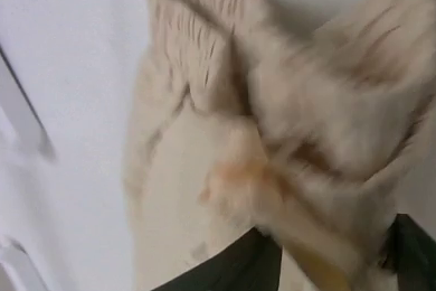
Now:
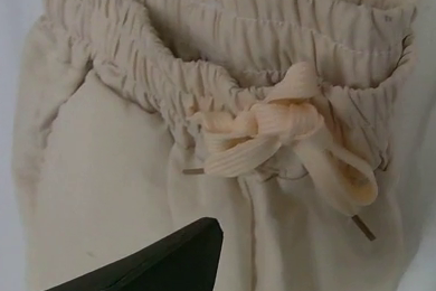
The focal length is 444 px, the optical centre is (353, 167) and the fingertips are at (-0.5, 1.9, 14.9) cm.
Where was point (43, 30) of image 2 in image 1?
[150, 58]
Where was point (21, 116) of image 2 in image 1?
[131, 134]
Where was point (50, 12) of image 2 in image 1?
[156, 44]
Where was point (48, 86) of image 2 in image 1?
[153, 109]
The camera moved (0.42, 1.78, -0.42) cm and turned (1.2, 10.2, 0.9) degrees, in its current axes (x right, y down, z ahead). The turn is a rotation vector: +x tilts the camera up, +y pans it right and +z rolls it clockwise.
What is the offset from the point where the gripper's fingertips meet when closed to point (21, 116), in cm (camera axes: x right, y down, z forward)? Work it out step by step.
In image 1: (131, 134)
Lens distortion: small
Corrected for the turn = (131, 134) rotated by (-1.2, -10.2, -0.9) degrees = (21, 145)
Disparity in y = 145 - 116 = 29 px
Pixels from centre = 145 - 167 = -22 px
Depth = (focal length × move down - pixels from centre × move ahead) / disparity = (444 × 1.78 - (-22) × (-0.42)) / 29 = (790.32 - 9.24) / 29 = 781.08 / 29 = 26.9 cm
Right of the camera ≈ -20.4 cm
Down from the camera ≈ -3.1 cm
From the fingertips = (right, down, depth) - fingertips = (-20.4, -3.1, 26.9) - (-0.5, 1.9, 14.9) = (-19.9, -5.0, 12.0) cm
Is that point where the fingertips would close? no
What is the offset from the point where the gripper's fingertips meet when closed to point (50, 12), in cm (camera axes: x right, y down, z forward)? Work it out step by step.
In image 1: (156, 44)
Lens distortion: small
Corrected for the turn = (156, 44) rotated by (-1.2, -10.2, -0.9) degrees = (52, 46)
Disparity in y = 46 - 12 = 34 px
Pixels from centre = 46 - 167 = -121 px
Depth = (focal length × move down - pixels from centre × move ahead) / disparity = (444 × 1.78 - (-121) × (-0.42)) / 34 = (790.32 - 50.82) / 34 = 739.5 / 34 = 21.8 cm
Right of the camera ≈ -15.1 cm
Down from the camera ≈ -7.7 cm
From the fingertips = (right, down, depth) - fingertips = (-15.1, -7.7, 21.8) - (-0.5, 1.9, 14.9) = (-14.6, -9.6, 6.9) cm
Is that point where the fingertips would close? no
